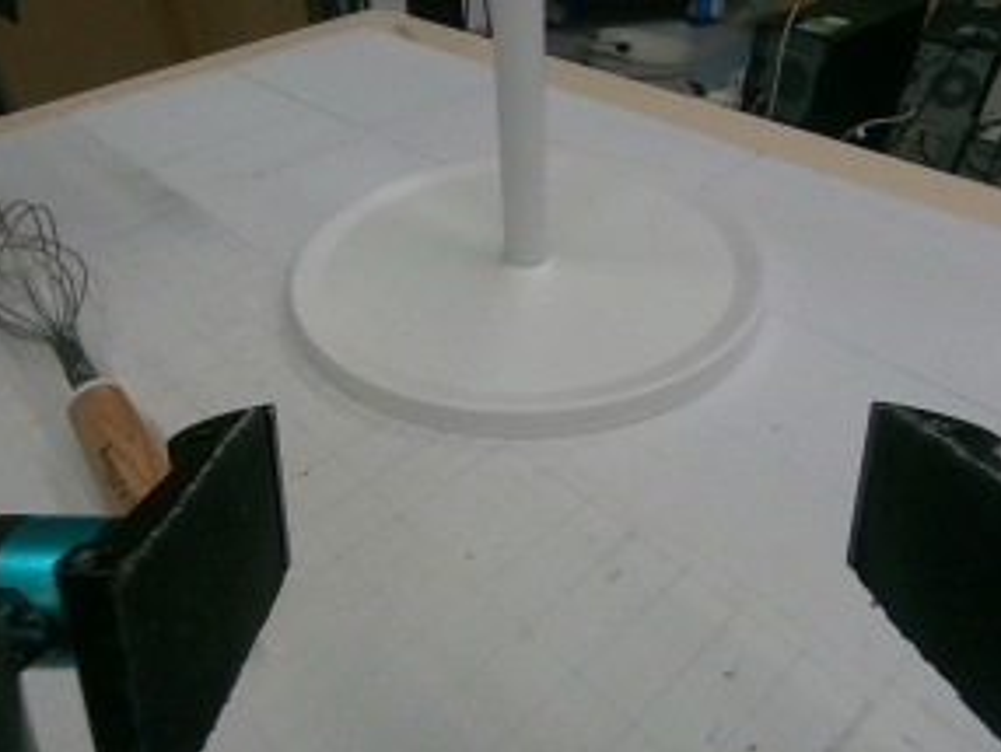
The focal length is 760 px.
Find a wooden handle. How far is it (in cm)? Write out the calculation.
Position in the image: (127, 466)
Edge pixels: (84, 457), (145, 431)
Apparent size = √((145 - 84)² + (457 - 431)²) = 66 px
Actual size ≈ 2.1 cm
Depth = focal length · actual size / apparent size = 760 · 2.1 / 66 = 24.2 cm
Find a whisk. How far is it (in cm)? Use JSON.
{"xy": [8, 278], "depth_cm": 37.2}
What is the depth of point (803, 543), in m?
0.229
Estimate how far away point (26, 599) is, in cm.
7.0
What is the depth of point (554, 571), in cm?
22.7
